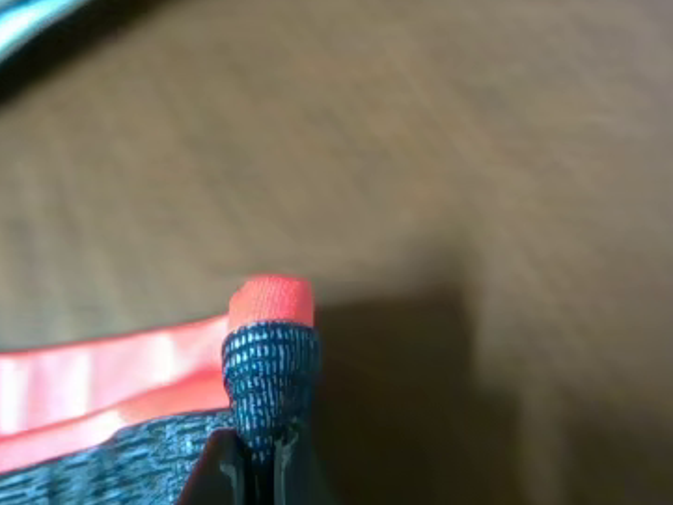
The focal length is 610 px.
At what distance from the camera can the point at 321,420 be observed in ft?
0.484

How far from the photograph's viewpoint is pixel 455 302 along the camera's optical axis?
152mm

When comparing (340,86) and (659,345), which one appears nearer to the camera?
(659,345)

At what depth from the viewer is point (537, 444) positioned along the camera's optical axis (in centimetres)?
14.3

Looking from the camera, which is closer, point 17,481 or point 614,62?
point 17,481

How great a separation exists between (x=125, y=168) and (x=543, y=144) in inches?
4.46

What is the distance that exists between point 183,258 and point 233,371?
0.208ft

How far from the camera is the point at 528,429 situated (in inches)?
5.65

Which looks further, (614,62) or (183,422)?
(614,62)

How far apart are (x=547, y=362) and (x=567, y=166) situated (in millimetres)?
49

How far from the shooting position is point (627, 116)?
161 millimetres

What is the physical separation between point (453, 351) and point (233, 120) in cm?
8.7

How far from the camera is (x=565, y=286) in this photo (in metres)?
0.151

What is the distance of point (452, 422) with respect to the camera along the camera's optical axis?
14.5 centimetres

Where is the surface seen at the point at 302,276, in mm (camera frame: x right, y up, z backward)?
(-9, -6, -157)

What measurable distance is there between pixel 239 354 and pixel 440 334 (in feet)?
0.201

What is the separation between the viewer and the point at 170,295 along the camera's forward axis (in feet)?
0.521

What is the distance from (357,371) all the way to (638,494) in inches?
2.57

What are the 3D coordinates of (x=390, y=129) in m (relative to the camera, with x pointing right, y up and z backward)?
(0.014, 0.033, -0.166)

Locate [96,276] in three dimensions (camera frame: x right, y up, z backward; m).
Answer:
(-0.067, -0.007, -0.162)

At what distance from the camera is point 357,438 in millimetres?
146
